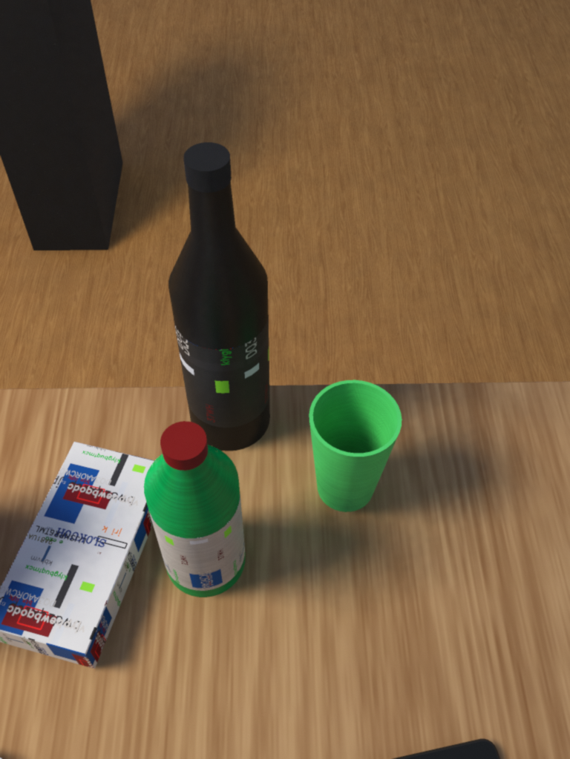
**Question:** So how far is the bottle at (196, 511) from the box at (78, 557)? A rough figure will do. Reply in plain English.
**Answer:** Around 15 cm.

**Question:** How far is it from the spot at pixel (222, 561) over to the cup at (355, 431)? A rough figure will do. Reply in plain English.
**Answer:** 17 cm

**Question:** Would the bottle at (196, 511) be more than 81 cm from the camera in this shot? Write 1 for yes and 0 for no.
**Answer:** 0

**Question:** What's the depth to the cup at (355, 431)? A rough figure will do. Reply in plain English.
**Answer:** The cup at (355, 431) sits about 66 cm away.

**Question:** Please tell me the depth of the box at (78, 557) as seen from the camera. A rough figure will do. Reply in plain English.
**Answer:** About 61 cm from the camera.

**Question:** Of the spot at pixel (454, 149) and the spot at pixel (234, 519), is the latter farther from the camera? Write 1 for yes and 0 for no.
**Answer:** 0

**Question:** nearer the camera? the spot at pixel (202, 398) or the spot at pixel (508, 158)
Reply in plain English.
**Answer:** Looks like the spot at pixel (202, 398).

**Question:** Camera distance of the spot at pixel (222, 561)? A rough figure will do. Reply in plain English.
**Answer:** It's roughly 58 cm from the lens.

